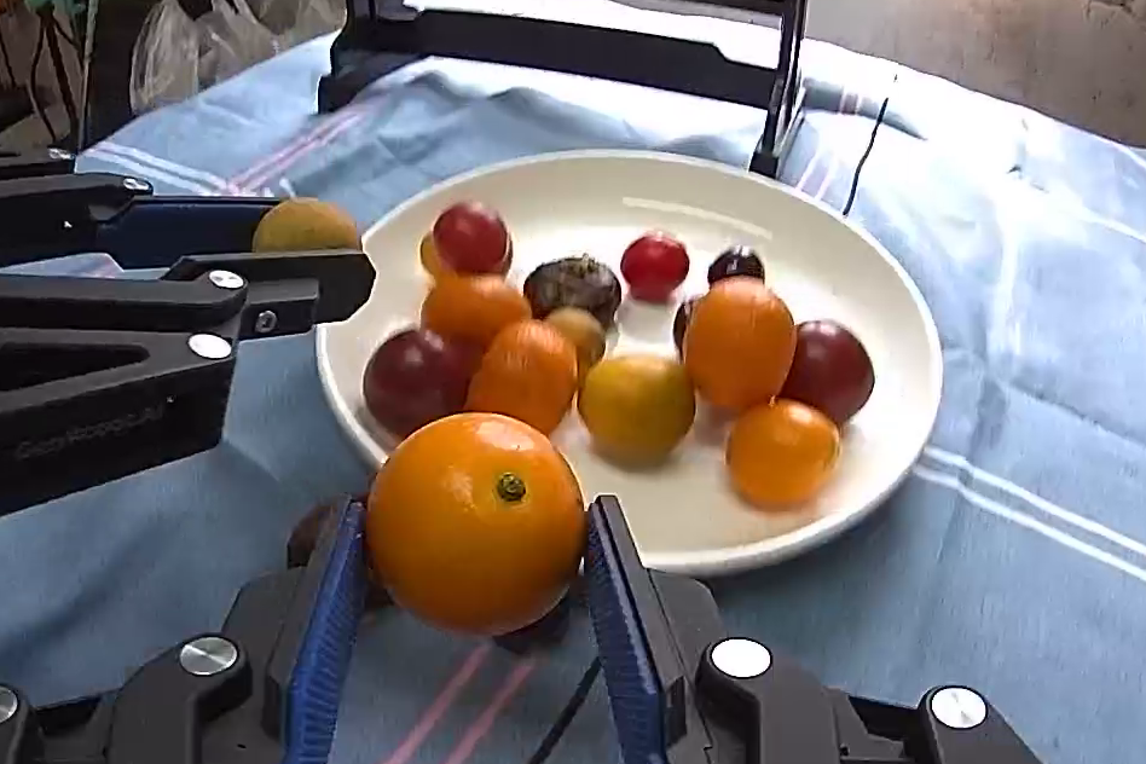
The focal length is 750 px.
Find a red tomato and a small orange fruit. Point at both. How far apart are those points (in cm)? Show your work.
Red tomato: at (469, 239), depth ≈ 29.6 cm
Small orange fruit: at (475, 517), depth ≈ 10.7 cm
Difference in the image plane ≈ 6.3 cm
Depth difference = 29.6 - 10.7 = 18.9 cm
Total distance = √(difference in the image plane² + depth difference²) = √(6.3² + 18.9²) = 19.9 cm
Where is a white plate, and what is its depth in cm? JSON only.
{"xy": [590, 201], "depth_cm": 38.6}
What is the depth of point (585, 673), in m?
0.206
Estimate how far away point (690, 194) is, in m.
0.377
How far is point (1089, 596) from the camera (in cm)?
19.3
